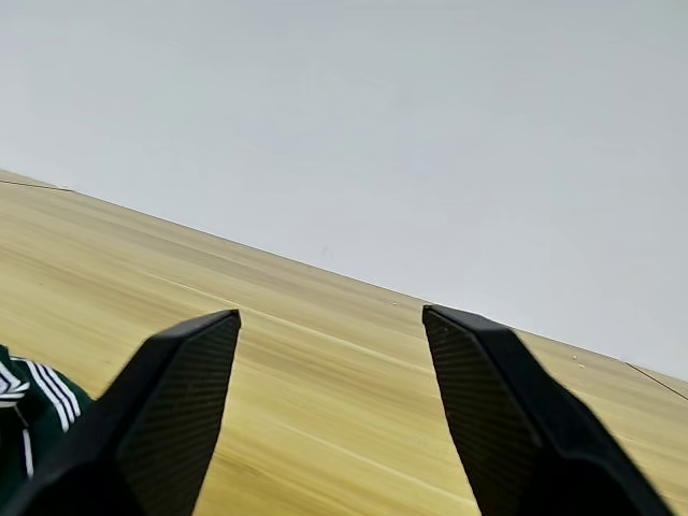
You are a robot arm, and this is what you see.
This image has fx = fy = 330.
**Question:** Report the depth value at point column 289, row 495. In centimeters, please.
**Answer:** 18.3

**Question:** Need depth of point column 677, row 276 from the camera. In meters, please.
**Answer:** 0.546

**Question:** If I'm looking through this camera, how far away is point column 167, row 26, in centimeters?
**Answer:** 60.5

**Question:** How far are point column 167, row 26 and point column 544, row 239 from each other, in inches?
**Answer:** 31.2

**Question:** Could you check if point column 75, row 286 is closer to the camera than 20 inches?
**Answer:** Yes.

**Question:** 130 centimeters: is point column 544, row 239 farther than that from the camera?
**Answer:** No.

